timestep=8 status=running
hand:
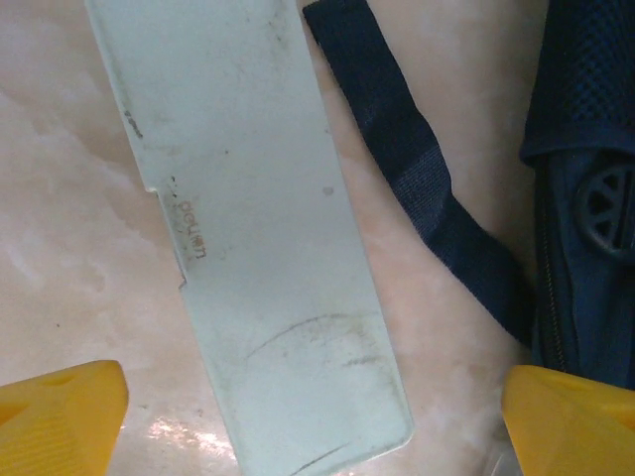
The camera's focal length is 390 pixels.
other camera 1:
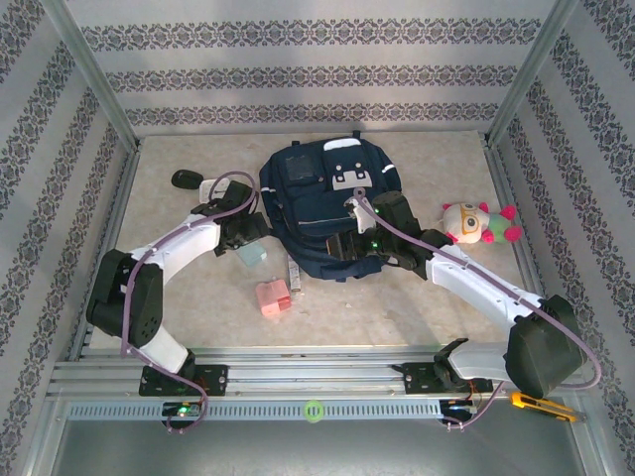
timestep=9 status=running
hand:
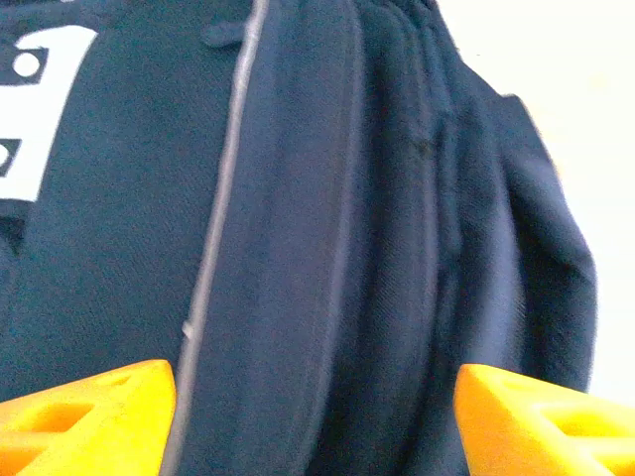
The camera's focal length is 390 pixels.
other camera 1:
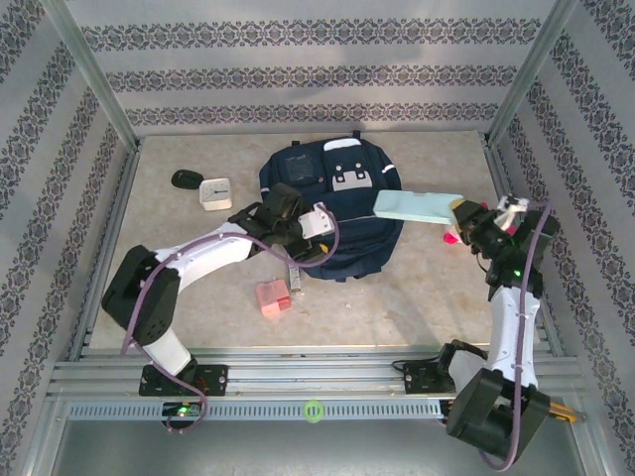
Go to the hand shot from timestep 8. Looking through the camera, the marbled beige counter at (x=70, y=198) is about 141 millimeters away.
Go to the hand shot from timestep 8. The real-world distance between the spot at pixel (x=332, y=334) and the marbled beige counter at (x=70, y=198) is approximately 107 millimeters.
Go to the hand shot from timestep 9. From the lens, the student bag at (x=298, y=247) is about 135 millimeters away.
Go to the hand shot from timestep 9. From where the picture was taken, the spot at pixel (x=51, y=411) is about 72 millimeters away.
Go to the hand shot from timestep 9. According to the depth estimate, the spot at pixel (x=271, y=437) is 117 millimeters from the camera.
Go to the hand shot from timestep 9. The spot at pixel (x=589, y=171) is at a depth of 204 millimeters.
